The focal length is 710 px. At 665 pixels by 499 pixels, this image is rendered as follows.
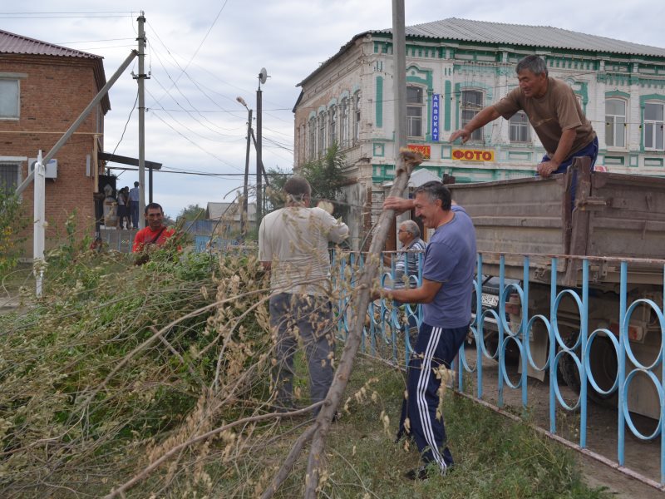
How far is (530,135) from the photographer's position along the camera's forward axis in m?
27.6

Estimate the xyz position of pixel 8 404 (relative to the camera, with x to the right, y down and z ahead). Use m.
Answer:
(-1.89, 0.91, 4.16)

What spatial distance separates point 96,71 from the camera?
2506 cm

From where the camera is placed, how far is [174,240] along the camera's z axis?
254 inches

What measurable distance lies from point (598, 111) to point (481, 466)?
87.2 ft

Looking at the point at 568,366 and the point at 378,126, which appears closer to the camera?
the point at 568,366

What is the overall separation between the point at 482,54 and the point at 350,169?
259 inches

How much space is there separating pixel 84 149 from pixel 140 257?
19.6 m

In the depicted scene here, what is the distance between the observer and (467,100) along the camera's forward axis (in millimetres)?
26828

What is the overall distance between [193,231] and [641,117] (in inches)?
1022

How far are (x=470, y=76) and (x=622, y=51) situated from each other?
6243 mm

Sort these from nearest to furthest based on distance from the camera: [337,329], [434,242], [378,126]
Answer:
[434,242] < [337,329] < [378,126]

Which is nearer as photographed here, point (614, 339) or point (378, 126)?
point (614, 339)

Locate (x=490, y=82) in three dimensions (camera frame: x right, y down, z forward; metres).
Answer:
(6.02, -6.34, 27.00)

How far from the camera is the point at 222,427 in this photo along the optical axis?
3148 mm

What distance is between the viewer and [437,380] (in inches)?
171

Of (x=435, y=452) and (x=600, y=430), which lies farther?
(x=600, y=430)

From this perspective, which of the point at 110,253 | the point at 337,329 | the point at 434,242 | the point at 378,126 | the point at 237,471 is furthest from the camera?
the point at 378,126

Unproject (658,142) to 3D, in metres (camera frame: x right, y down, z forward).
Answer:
(13.24, -4.34, 28.83)

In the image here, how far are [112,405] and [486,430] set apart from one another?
7.93 feet

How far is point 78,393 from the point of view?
4293mm

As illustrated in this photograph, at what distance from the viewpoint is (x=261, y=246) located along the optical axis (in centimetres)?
541

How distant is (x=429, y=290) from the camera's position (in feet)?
13.6
